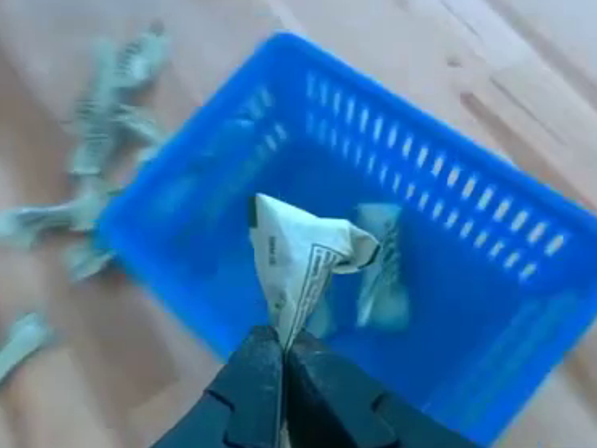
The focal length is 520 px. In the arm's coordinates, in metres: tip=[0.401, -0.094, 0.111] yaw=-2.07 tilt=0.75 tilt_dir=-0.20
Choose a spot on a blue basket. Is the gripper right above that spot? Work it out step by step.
Blue basket: pixel (301, 134)
Spot straight below the gripper: (336, 395)
Gap right in the image ≈ -0.008 m
Gap up in the image ≈ 0.117 m
Image right, in the arm's axes = (cos(yaw), sin(yaw)) = (cos(-2.07), sin(-2.07)) = (-0.479, -0.878)
Image up, in the arm's axes = (-sin(yaw), cos(yaw)) = (0.878, -0.479)
Move = gap right × image right + gap up × image up = -0.008 × (-0.479, -0.878) + 0.117 × (0.878, -0.479) = (0.107, -0.049) m
New position = tip + move = (0.401, -0.094) + (0.107, -0.049) = (0.508, -0.143) m
Length of the move = √(0.107² + (-0.049)²) = 0.118 m
Lined up (within 0.02 m)? 0.118 ≥ 0.02, so no
